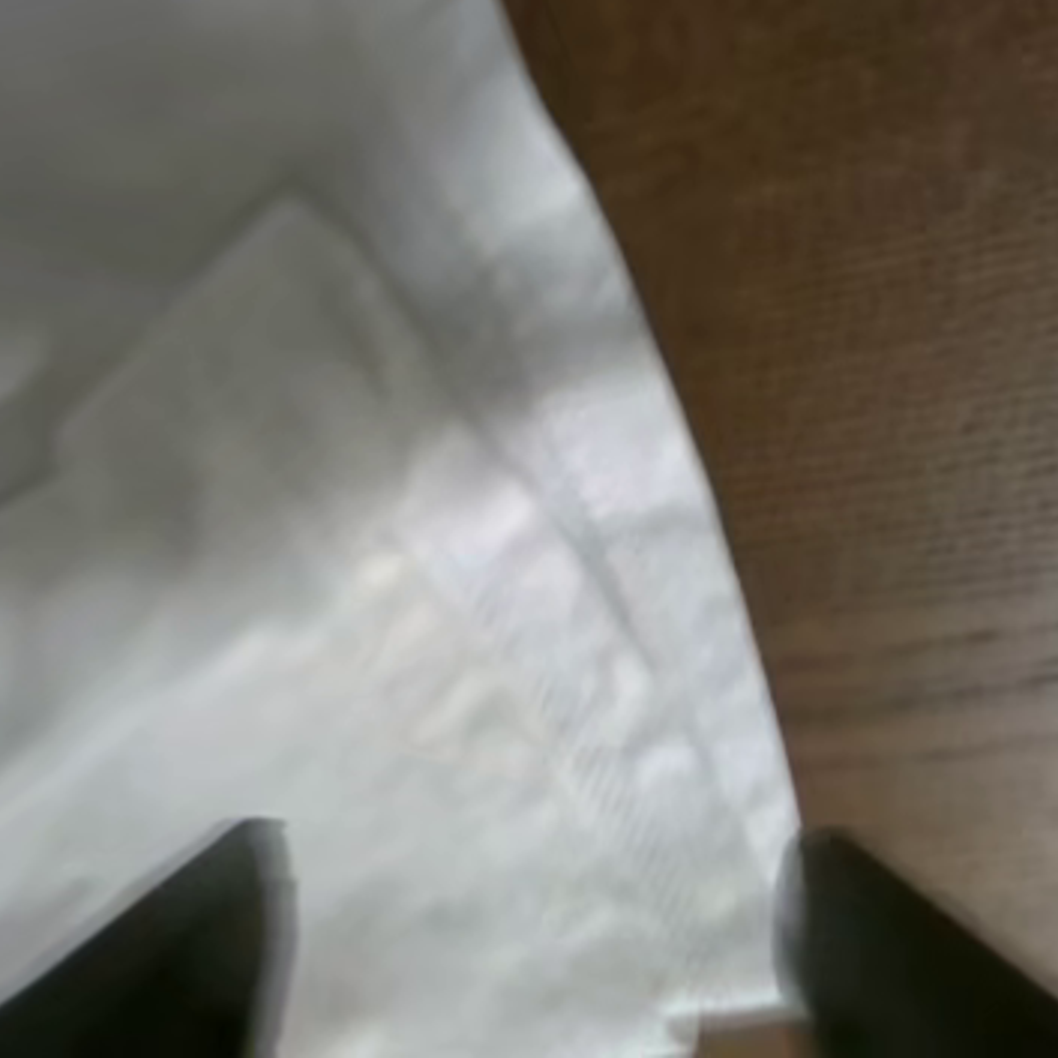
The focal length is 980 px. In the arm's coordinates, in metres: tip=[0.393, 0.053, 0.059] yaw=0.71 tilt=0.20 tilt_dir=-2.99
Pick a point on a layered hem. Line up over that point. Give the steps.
Layered hem: pixel (487, 582)
Spot straight below the gripper: (605, 597)
Error right in the image ≈ -0.019 m
Error up in the image ≈ 0.001 m
Image right, in the arm's axes = (cos(yaw), sin(yaw)) = (cos(0.71), sin(0.71)) = (0.758, 0.652)
Image up, in the arm's axes = (-sin(yaw), cos(yaw)) = (-0.652, 0.758)
Move = error right × image right + error up × image up = -0.019 × (0.758, 0.652) + 0.001 × (-0.652, 0.758) = (-0.015, -0.012) m
Goal = tip + move = (0.393, 0.053) + (-0.015, -0.012) = (0.378, 0.041) m
Distance to move = √((-0.015)² + (-0.012)²) = 0.019 m
Lined up before moving (within 0.02 m)? 0.019 < 0.02, so yes
